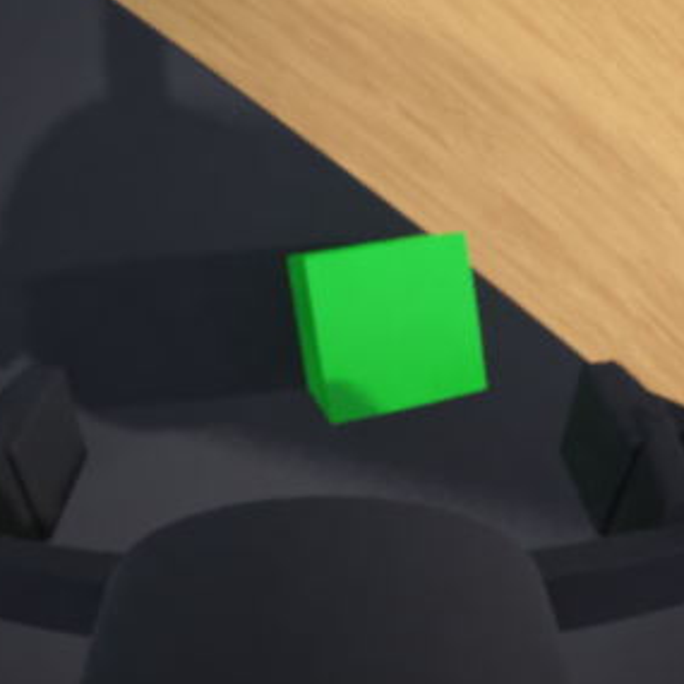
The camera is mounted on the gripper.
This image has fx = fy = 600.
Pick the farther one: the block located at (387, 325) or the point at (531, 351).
Farther: the point at (531, 351)
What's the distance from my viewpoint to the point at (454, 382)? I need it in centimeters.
About 14.3 cm.
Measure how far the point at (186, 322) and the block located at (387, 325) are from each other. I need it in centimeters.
My estimate is 6.3 cm.
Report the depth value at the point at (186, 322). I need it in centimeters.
16.7 cm from the camera.
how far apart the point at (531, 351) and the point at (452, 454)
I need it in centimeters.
That's roughly 4.2 cm.
